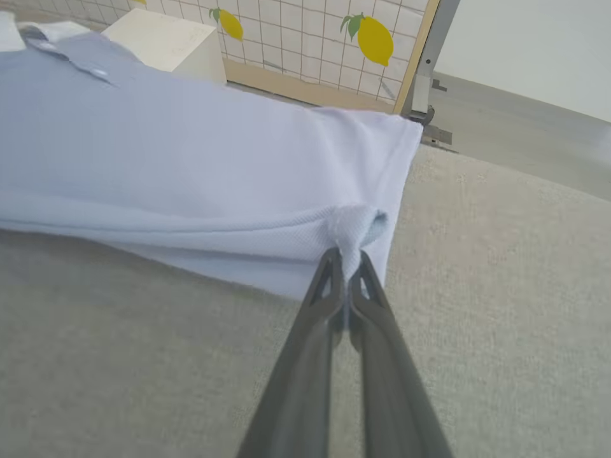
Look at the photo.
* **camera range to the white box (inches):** 28.0
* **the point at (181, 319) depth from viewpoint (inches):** 7.2
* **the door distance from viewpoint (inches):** Door not found.
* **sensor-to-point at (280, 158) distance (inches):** 9.6
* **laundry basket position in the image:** No laundry basket visible.
